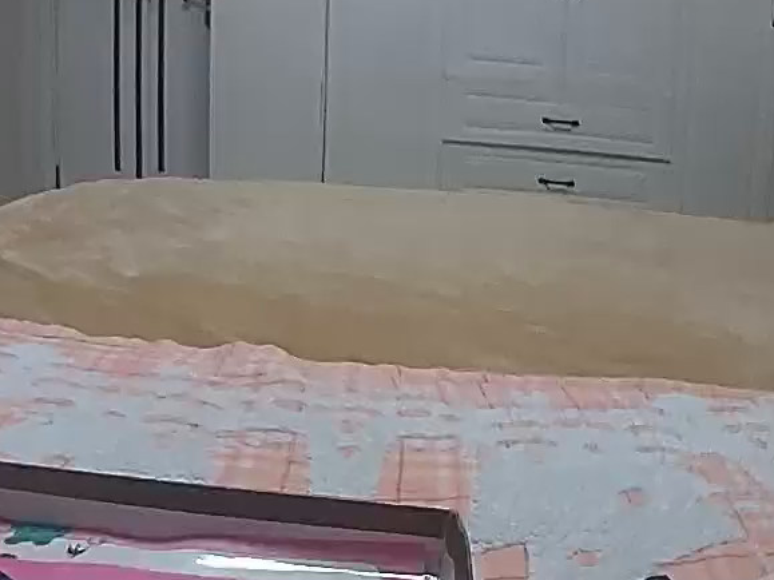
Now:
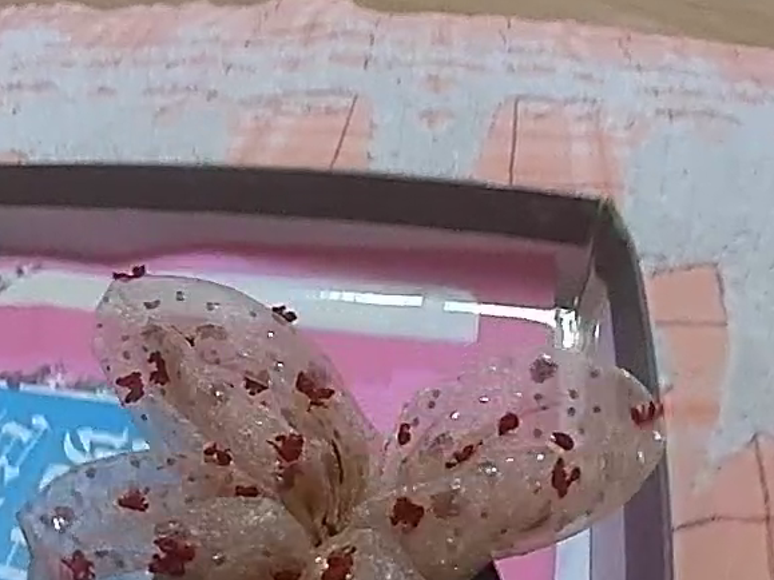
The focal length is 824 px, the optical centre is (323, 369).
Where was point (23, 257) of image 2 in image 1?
[90, 533]
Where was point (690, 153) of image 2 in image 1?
[517, 470]
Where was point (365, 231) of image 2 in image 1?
[313, 530]
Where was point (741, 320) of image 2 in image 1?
[536, 574]
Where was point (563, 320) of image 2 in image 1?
out of view
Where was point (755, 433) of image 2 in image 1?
out of view
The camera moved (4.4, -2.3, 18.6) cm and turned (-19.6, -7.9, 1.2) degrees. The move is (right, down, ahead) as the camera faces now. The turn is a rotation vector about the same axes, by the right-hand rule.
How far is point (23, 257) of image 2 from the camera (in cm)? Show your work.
Match in image 1: (90, 533)
Lens distortion: too large to triangulate
Depth by eye ≈ 29.6 cm
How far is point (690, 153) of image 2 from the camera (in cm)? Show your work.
Match in image 1: (517, 470)
Lens distortion: too large to triangulate
Depth by eye ≈ 32.8 cm
